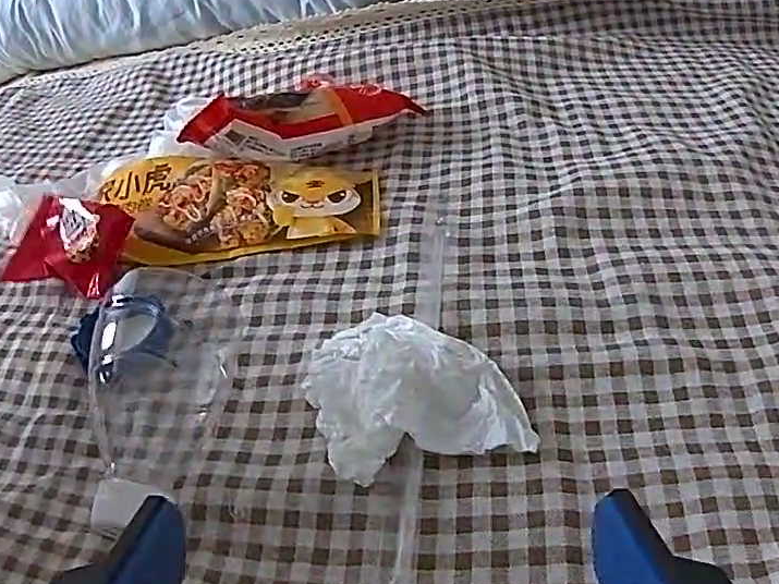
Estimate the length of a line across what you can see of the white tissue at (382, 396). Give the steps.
Physical size: about 7.4 cm
Endpoints: (317, 410), (502, 373)
Size in pixels = sqrt((502 - 317)^2 + (410 - 373)^2) = 189 px
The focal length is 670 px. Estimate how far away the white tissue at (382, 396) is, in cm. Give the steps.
Distance from the camera = focal length * physical size / size in pixels = 670 * 7.4 / 189 = 26.2 cm
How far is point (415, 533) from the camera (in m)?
0.22
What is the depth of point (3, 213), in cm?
40.2
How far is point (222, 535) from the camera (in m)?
0.23
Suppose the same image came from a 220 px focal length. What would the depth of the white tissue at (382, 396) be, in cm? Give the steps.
Distance from the camera = focal length * physical size / size in pixels = 220 * 7.4 / 189 = 8.6 cm
